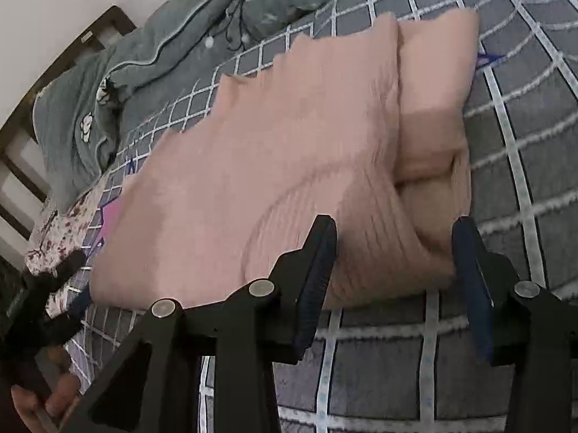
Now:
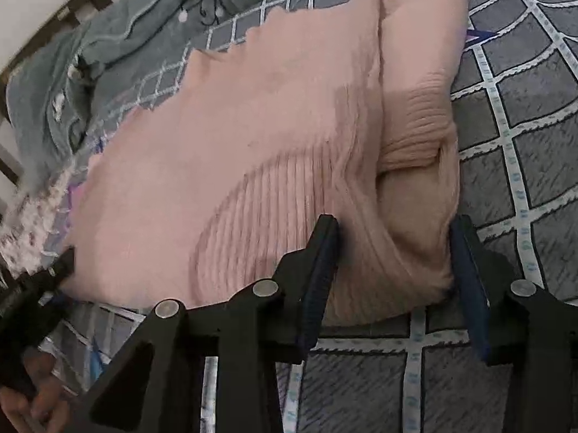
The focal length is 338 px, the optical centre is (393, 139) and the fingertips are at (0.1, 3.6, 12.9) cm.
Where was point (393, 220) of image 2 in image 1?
[414, 222]
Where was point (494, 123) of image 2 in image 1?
[501, 136]
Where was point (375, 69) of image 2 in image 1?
[394, 93]
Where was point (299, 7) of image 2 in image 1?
[323, 34]
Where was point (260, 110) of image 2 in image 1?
[288, 133]
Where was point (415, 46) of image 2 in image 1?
[430, 71]
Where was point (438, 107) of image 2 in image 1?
[452, 125]
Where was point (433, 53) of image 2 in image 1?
[447, 77]
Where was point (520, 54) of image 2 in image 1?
[524, 73]
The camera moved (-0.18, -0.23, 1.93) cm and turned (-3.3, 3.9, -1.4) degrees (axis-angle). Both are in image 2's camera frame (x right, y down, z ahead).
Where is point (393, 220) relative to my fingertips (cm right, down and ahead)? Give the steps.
In image 1: (414, 222)
Lens distortion: small
Corrected for the turn = (414, 222) rotated by (3.3, -3.9, 1.4) degrees = (389, 202)
Shift in y = 202 − 220 = -18 px
Pixels from centre = 202 − 139 = 63 px
Depth = (focal length × move down − pixels from centre × move ahead) / shift = (338 × (-0.23) − 63 × 1.93) / (-18) = (-77.74 − 121.59) / (-18) = -199.33 / (-18) = 11.1 cm
Right of the camera = (x − centre x) × depth / focal length = (393 − 393) × 11.1 / 338 = 0.0 cm
Down from the camera = (y − centre y) × depth / focal length = (220 − 139) × 11.1 / 338 = 2.7 cm
From the fingertips = (right, down, depth) − fingertips = (0.0, 2.7, 11.1) − (0.1, 3.6, 12.9) = (-0.1, -0.9, -1.8) cm
If I closed now, would that point be between the fingertips? maybe
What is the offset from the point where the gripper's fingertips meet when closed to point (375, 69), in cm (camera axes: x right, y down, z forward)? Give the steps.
In image 1: (394, 93)
Lens distortion: small
Corrected for the turn = (394, 93) rotated by (3.3, -3.9, 1.4) degrees = (372, 73)
Shift in y = 73 − 69 = 4 px, too small to triangulate
Depth ≈ 16.1 cm
Right of the camera = (x − centre x) × depth / focal length = (375 − 393) × 16.1 / 338 = -0.9 cm
Down from the camera = (y − centre y) × depth / focal length = (69 − 139) × 16.1 / 338 = -3.3 cm
From the fingertips = (right, down, depth) − fingertips = (-0.9, -3.3, 16.1) − (0.1, 3.6, 12.9) = (-1.0, -6.9, 3.2) cm
If I closed now, would that point be between the fingertips? no
